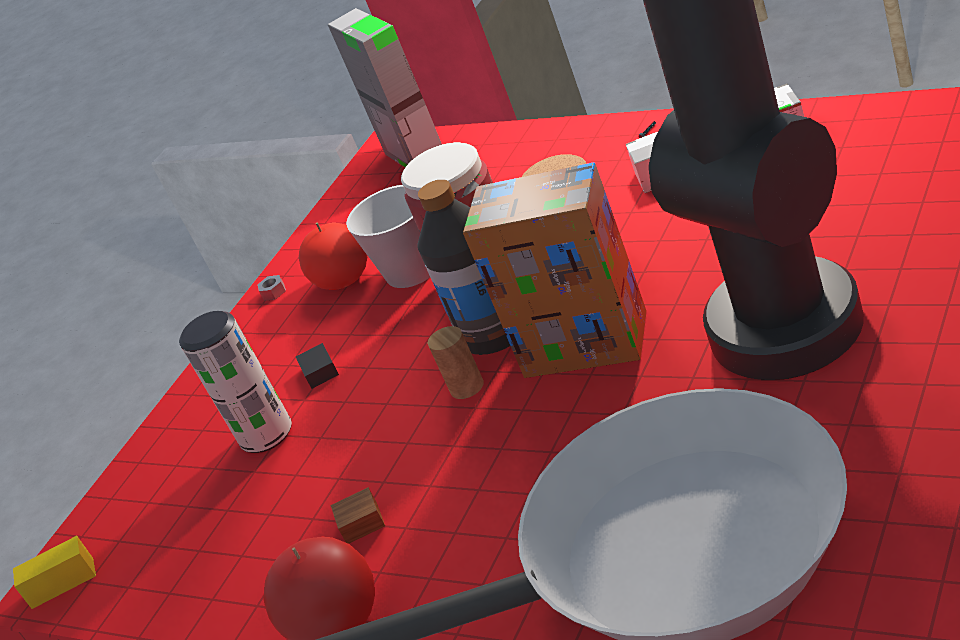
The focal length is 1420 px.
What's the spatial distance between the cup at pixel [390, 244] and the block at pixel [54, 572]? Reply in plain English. About 0.4 m, straight-line.
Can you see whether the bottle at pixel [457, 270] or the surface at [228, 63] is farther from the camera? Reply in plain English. It would be the surface at [228, 63].
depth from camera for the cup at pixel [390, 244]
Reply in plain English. Somewhere near 1.4 m.
